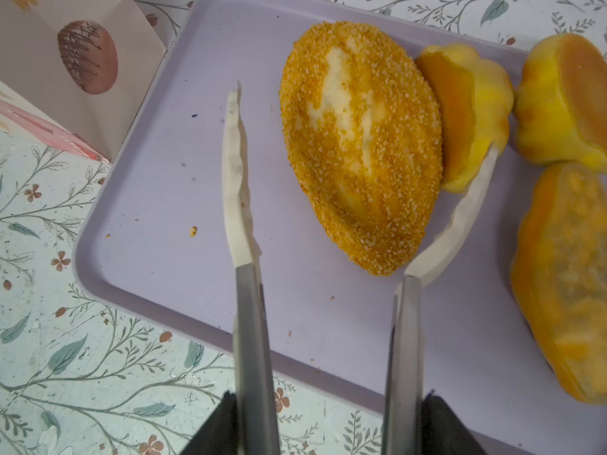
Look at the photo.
(1) Where's the blocky bun located at column 574, row 104 relative to you, gripper frame, all three ways? No need to be exact. Spell it out.
Solution: six inches to the right, then three inches up, then five inches forward
(2) Is the small bun located at column 471, row 109 within a radius of 10 inches around the gripper fingertips? Reply YES or NO.
Solution: YES
(3) Looking at the image, how far left or right of the fingertips is the long oval loaf located at column 574, row 283? No need to be exact. Spell it out.
Solution: five inches to the right
(4) Which vertical way does the arm shift, in its camera's picture, to aim straight at the seeded loaf located at column 359, row 158?
Solution: up
(5) Should the end effector go left or right so it's aligned with the seeded loaf located at column 359, row 158?
Solution: right
(6) How far does the camera sit from the long oval loaf located at column 574, row 283? No need to be exact. Spell it out.
Solution: seven inches
(7) Given the gripper's current pointing direction, how far ahead of the fingertips is the seeded loaf located at column 359, row 158? No need to be exact. Spell it out.
Solution: four inches
